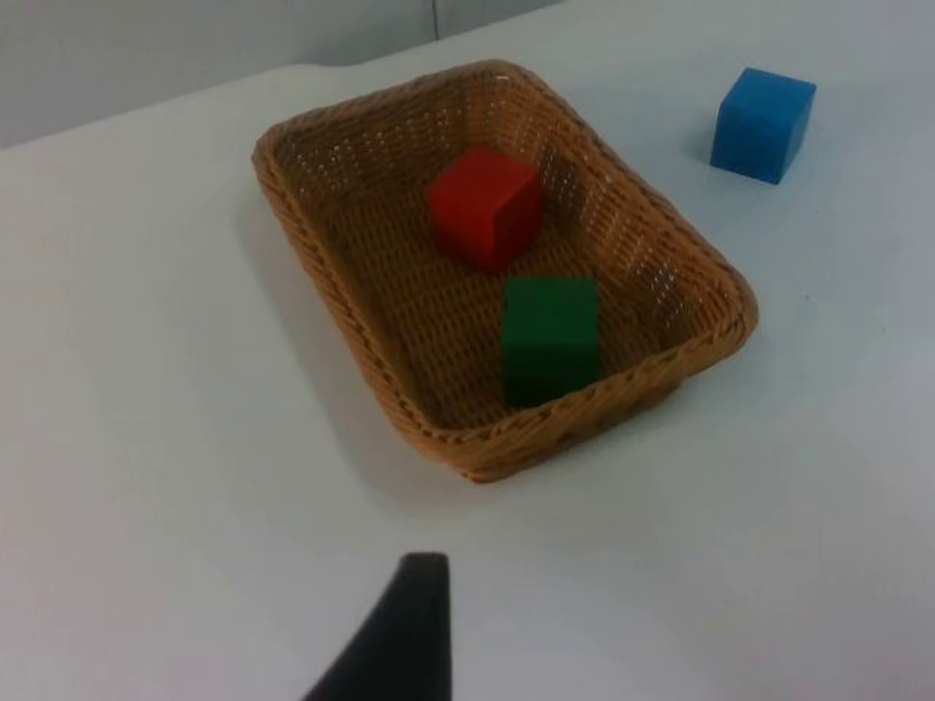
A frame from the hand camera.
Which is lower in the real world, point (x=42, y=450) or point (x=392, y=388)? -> Point (x=42, y=450).
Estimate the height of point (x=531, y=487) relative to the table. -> 0.0 cm.
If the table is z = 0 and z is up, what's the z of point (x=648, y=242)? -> 5.0 cm.
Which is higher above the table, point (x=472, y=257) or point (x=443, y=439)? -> Point (x=443, y=439).
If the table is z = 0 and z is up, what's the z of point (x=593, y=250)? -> 1.8 cm.
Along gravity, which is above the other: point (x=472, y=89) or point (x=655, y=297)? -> Point (x=472, y=89).
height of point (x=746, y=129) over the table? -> 3.7 cm.
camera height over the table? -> 39.6 cm.
